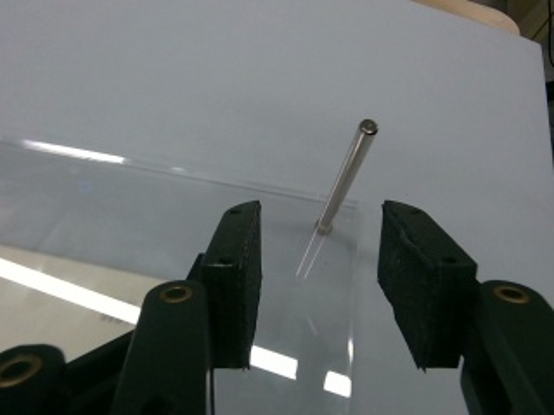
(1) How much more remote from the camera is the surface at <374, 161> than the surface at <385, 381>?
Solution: I'd say 5.3 centimeters.
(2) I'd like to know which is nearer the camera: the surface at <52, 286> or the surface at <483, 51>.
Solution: The nearer one is the surface at <52, 286>.
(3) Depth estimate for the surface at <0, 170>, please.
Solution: Depth: 16.9 centimeters.
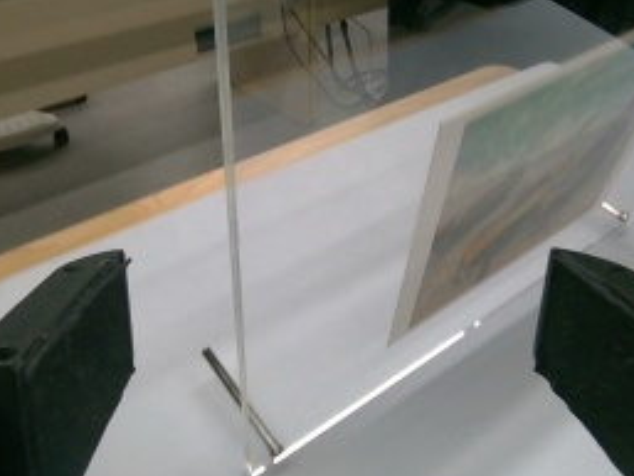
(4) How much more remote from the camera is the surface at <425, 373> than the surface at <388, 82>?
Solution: I'd say 12.2 centimeters.
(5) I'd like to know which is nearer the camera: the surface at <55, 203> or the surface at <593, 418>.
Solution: The nearer one is the surface at <593, 418>.
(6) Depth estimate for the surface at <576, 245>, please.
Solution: Depth: 39.3 centimeters.
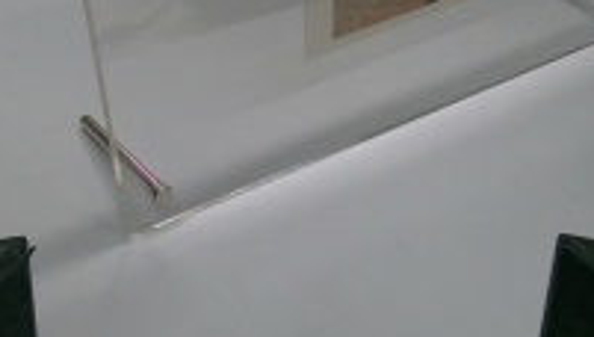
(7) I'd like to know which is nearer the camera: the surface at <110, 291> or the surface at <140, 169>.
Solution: The nearer one is the surface at <110, 291>.
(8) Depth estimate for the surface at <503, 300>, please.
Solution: Depth: 23.0 centimeters.
